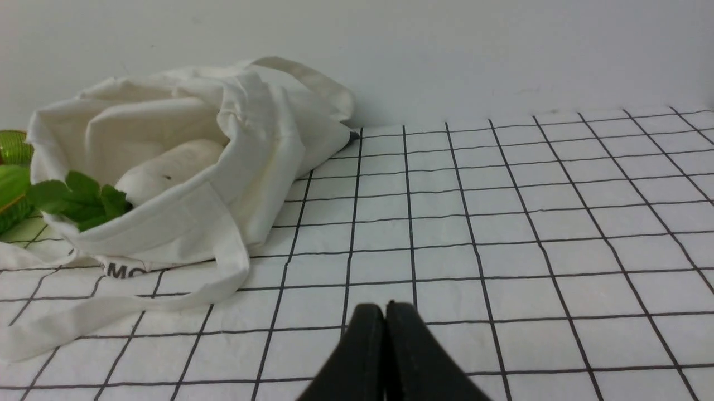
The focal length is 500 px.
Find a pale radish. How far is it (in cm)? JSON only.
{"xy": [167, 170], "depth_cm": 39.5}
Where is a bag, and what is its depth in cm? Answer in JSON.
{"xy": [110, 128], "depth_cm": 42.5}
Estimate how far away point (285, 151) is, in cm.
40.3
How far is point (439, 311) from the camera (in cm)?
34.4
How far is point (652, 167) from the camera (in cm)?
48.2
